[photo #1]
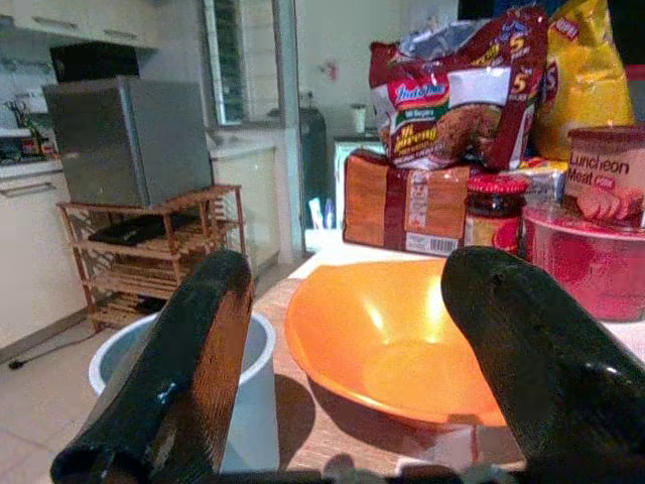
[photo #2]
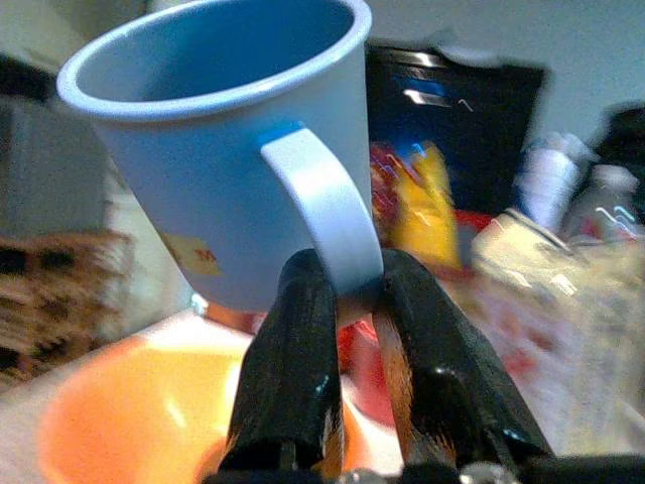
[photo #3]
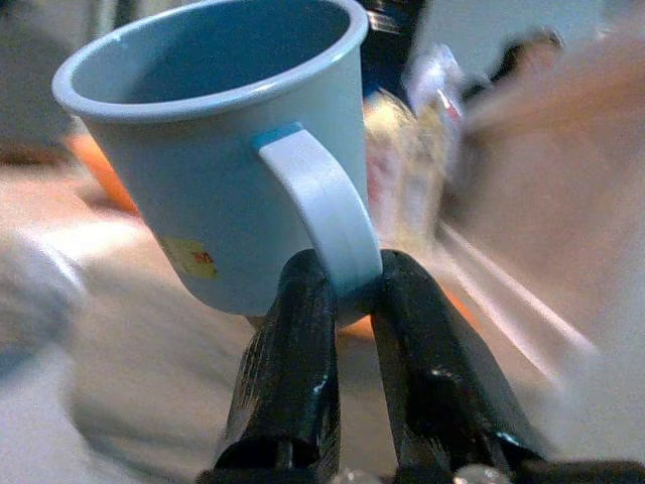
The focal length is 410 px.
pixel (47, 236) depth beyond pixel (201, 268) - 0.172 meters.
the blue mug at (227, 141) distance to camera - 0.089 meters.
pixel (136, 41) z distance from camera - 0.134 meters.
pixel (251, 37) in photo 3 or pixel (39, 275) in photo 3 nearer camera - Pixel (251, 37) in photo 3.
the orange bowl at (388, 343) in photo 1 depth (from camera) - 0.308 meters.
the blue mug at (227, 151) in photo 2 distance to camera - 0.091 meters.
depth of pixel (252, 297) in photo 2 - 0.134 meters.
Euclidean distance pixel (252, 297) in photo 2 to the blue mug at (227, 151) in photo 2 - 0.058 meters.
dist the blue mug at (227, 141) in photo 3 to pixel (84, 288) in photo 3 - 0.269 meters.
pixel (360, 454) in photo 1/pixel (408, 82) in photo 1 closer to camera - Pixel (360, 454) in photo 1.
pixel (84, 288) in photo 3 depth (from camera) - 0.301 meters.
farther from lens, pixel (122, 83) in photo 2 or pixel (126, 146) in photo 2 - Pixel (122, 83) in photo 2.
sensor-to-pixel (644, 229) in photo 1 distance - 0.324 meters.
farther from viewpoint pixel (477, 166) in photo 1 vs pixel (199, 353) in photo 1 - Pixel (477, 166) in photo 1.
